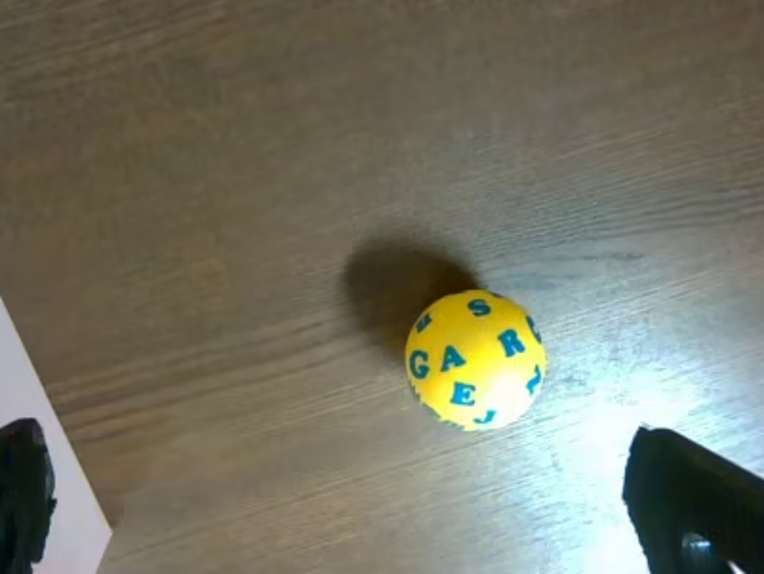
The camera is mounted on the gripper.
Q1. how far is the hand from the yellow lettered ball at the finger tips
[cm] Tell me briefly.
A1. The yellow lettered ball is located 18.1 centimetres from the end effector's fingertips.

